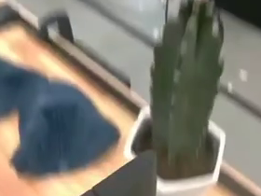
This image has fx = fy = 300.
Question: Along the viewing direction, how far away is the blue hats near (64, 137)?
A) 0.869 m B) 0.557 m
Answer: B

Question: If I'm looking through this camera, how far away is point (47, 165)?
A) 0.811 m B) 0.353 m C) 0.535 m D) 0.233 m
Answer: C

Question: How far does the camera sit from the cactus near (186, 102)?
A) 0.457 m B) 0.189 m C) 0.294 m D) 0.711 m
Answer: C

